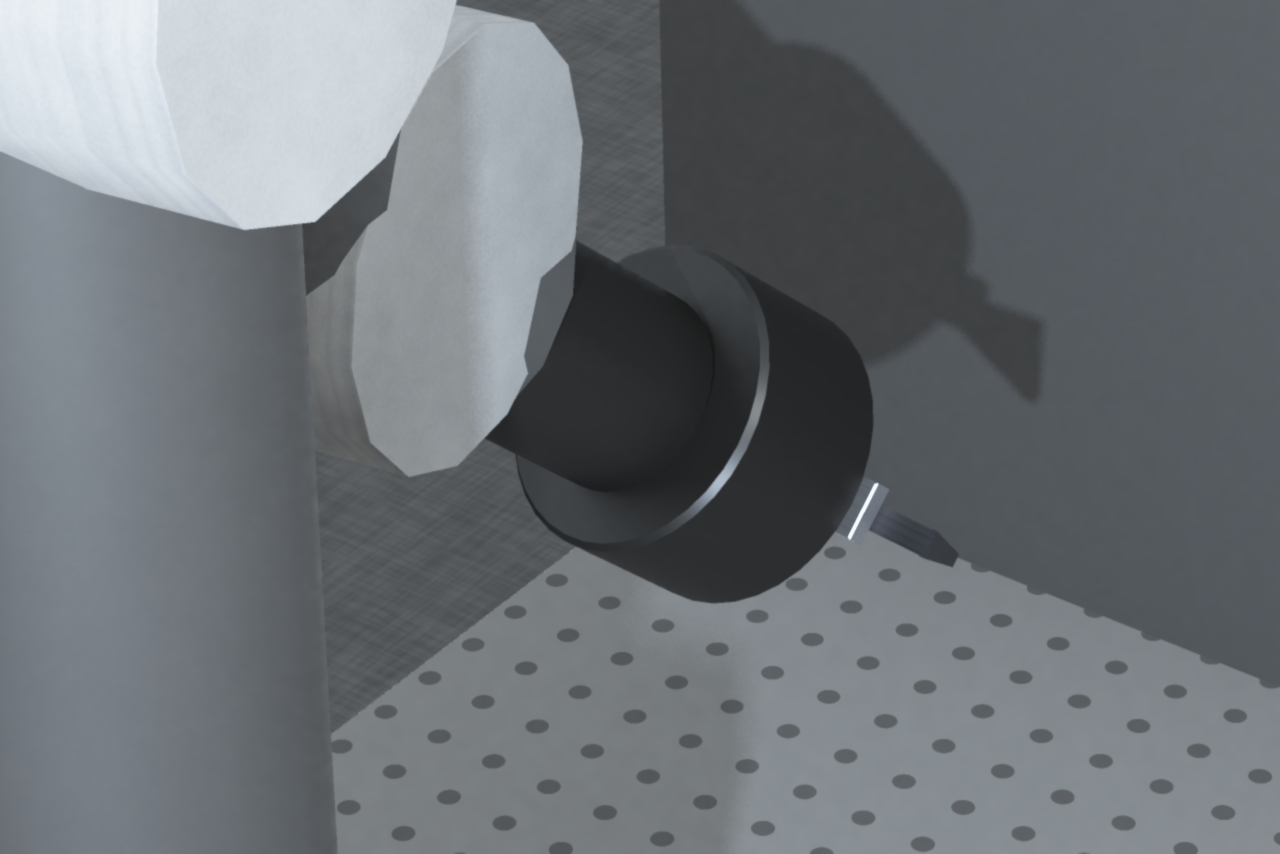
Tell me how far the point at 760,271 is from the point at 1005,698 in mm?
164

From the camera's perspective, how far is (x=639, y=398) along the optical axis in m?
1.109

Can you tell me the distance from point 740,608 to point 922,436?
80 mm

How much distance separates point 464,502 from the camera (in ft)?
8.927

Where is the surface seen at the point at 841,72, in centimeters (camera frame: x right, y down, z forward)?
(6.2, -11.0, 135.9)

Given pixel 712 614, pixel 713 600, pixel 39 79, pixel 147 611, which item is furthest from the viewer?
pixel 712 614

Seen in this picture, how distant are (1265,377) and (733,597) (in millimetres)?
226

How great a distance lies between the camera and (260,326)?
2.614ft

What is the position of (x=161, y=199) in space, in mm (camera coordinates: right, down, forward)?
(-81, -39, 747)

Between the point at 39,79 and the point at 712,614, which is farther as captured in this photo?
the point at 712,614

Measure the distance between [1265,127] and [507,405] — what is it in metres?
0.309

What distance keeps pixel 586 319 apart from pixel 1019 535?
0.346 meters

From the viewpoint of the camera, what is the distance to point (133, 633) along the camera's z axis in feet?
2.656

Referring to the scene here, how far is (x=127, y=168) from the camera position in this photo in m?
0.735

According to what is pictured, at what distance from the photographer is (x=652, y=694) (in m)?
1.369

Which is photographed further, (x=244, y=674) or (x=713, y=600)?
(x=713, y=600)

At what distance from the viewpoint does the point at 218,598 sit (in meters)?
0.814

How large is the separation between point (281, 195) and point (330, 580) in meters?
1.908

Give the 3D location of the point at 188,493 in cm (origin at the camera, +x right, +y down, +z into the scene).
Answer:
(-8.2, 1.2, 80.0)

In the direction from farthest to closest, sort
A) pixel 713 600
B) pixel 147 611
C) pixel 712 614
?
pixel 712 614
pixel 713 600
pixel 147 611

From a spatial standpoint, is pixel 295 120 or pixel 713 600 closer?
pixel 295 120

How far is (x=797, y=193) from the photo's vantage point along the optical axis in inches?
54.90

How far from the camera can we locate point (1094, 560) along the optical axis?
4.555ft
